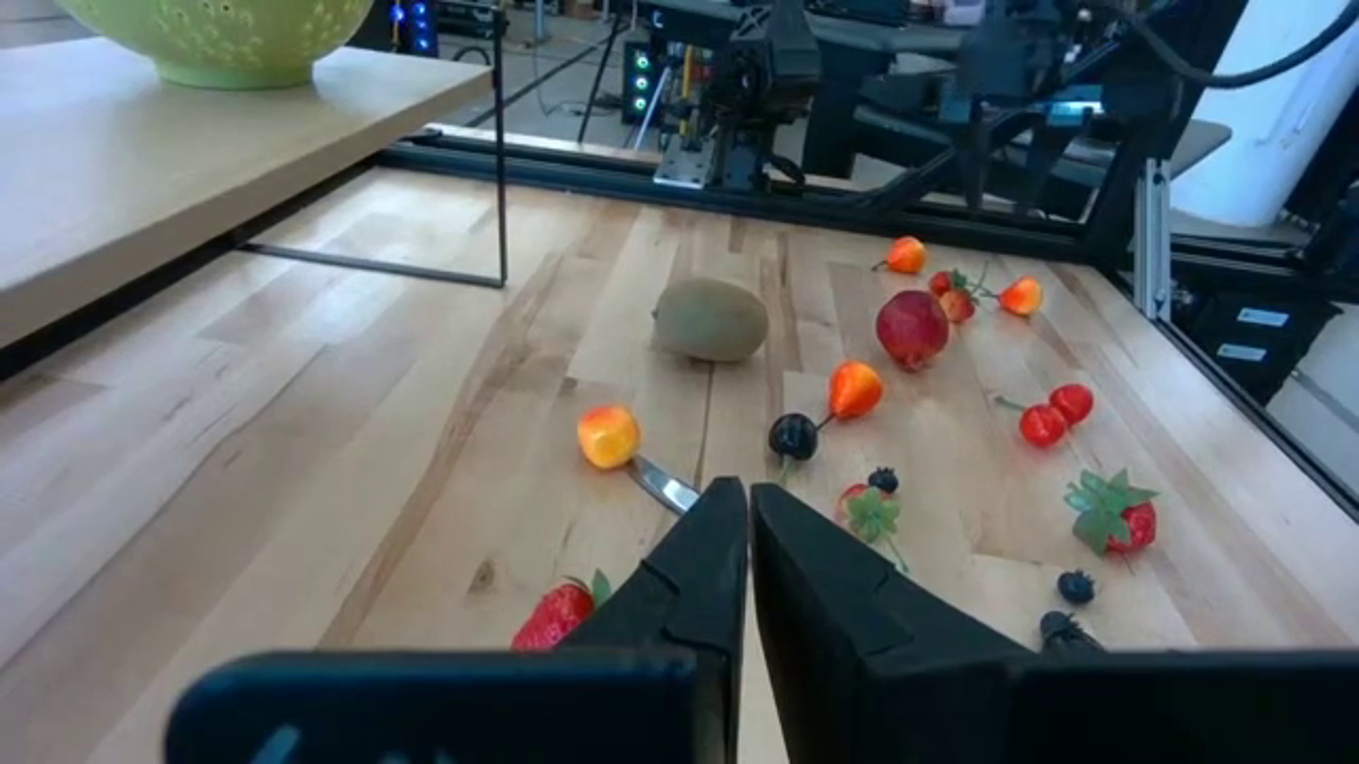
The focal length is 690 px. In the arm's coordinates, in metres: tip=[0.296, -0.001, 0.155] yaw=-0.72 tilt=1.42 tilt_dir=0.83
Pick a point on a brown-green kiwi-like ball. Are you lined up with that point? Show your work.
Brown-green kiwi-like ball: pixel (710, 315)
Where the gripper would land, going straight down: below the picture
Offset right in the picture ≈ 0.014 m
Offset up in the picture ≈ 0.305 m
Picture right, in the arm's axes = (cos(yaw), sin(yaw)) = (cos(-0.72), sin(-0.72)) = (0.752, -0.659)
Picture up, in the arm's axes = (-sin(yaw), cos(yaw)) = (0.659, 0.752)
Move = offset right · picture right + offset up · picture up = 0.014 · (0.752, -0.659) + 0.305 · (0.659, 0.752) = (0.212, 0.220) m
Target = tip + move = (0.296, -0.001) + (0.212, 0.220) = (0.508, 0.219) m
Distance to move = √(0.212² + 0.220²) = 0.306 m
Lined up (within 0.02 m)? 0.306 ≥ 0.02, so no
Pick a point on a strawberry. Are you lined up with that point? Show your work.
Strawberry: pixel (1115, 523)
Where the gripper would land, going straight down: below the picture
Offset right in the picture ≈ 0.210 m
Offset up in the picture ≈ 0.168 m
Picture right, in the arm's axes = (cos(yaw), sin(yaw)) = (cos(-0.72), sin(-0.72)) = (0.752, -0.659)
Picture up, in the arm's axes = (-sin(yaw), cos(yaw)) = (0.659, 0.752)
Move = offset right · picture right + offset up · picture up = 0.210 · (0.752, -0.659) + 0.168 · (0.659, 0.752) = (0.269, -0.012) m
Target = tip + move = (0.296, -0.001) + (0.269, -0.012) = (0.565, -0.013) m
Distance to move = √(0.269² + (-0.012)²) = 0.269 m
Lined up (within 0.02 m)? 0.269 ≥ 0.02, so no
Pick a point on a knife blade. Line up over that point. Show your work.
Knife blade: pixel (672, 491)
Where the gripper would land, going straight down: below the picture
Offset right in the picture ≈ -0.001 m
Offset up in the picture ≈ 0.180 m
Picture right, in the arm's axes = (cos(yaw), sin(yaw)) = (cos(-0.72), sin(-0.72)) = (0.752, -0.659)
Picture up, in the arm's axes = (-sin(yaw), cos(yaw)) = (0.659, 0.752)
Move = offset right · picture right + offset up · picture up = -0.001 · (0.752, -0.659) + 0.180 · (0.659, 0.752) = (0.118, 0.136) m
Target = tip + move = (0.296, -0.001) + (0.118, 0.136) = (0.414, 0.135) m
Distance to move = √(0.118² + 0.136²) = 0.180 m
Lined up to begin with (within 0.02 m)? 0.180 ≥ 0.02, so no
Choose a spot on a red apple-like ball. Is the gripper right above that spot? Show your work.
Red apple-like ball: pixel (914, 321)
Where the gripper would land, going straight down: below the picture
Offset right in the picture ≈ 0.149 m
Offset up in the picture ≈ 0.329 m
Picture right, in the arm's axes = (cos(yaw), sin(yaw)) = (cos(-0.72), sin(-0.72)) = (0.752, -0.659)
Picture up, in the arm's axes = (-sin(yaw), cos(yaw)) = (0.659, 0.752)
Move = offset right · picture right + offset up · picture up = 0.149 · (0.752, -0.659) + 0.329 · (0.659, 0.752) = (0.329, 0.149) m
Target = tip + move = (0.296, -0.001) + (0.329, 0.149) = (0.625, 0.148) m
Distance to move = √(0.329² + 0.149²) = 0.361 m
Lined up (within 0.02 m)? 0.361 ≥ 0.02, so no
